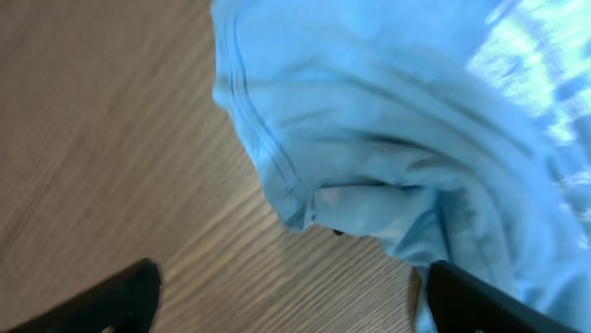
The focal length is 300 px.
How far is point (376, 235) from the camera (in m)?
0.18
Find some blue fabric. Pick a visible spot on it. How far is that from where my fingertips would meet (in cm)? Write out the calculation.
Where the fingertips would meet: pixel (292, 275), depth ≈ 9.5 cm
Blue fabric: pixel (401, 157), depth ≈ 17.5 cm
Forward = object depth - fingertip depth = 17.5 - 9.5 = 8.0 cm
Right of the fingertips ≈ 6.3 cm
Down from the fingertips ≈ -3.9 cm
Distance = √(forward² + right² + down²) = √(8.0² + 6.3² + (-3.9)²) = 10.9 cm
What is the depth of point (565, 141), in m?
0.17
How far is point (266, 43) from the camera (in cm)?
19.3
